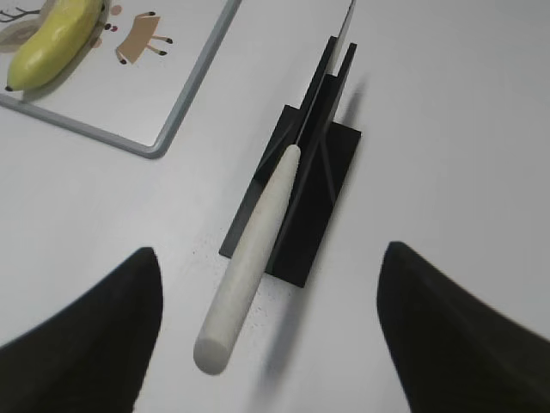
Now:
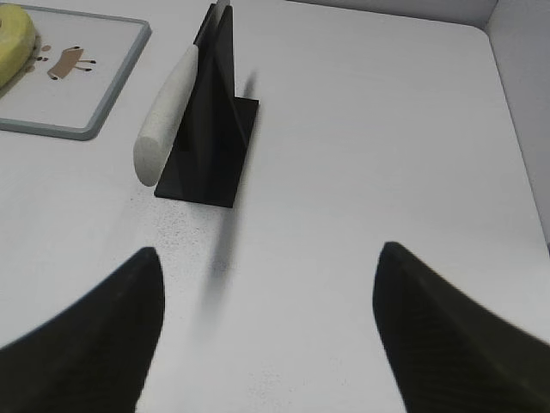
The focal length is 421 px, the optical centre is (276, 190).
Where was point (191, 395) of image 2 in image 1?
out of view
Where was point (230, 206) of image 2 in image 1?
[301, 284]
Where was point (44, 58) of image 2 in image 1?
[113, 27]
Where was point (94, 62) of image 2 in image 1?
[170, 41]
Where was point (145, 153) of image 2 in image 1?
[206, 364]
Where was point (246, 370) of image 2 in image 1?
out of view
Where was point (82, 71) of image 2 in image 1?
[156, 55]
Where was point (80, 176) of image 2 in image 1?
[141, 210]
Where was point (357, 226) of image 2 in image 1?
hidden
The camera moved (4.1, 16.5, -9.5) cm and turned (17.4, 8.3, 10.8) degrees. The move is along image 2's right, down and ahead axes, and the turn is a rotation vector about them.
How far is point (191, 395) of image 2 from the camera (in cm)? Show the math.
In image 1: out of view, so can't triangulate
Depth by eye ≈ 31.0 cm
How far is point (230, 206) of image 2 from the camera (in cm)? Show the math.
In image 1: (301, 284)
Lens distortion: small
Without the rotation = (301, 284) rotated by (-17.4, -8.3, -10.8) degrees = (272, 431)
Shift in y = 431 − 206 = 225 px
Pixels from centre = 431 − 190 = 241 px
Depth = (focal length × move down − pixels from centre × move ahead) / shift = (421 × 16.5 − 241 × (-9.5)) / 225 = (6946.5 − (-2289.5)) / 225 = 9236 / 225 = 41.0 cm
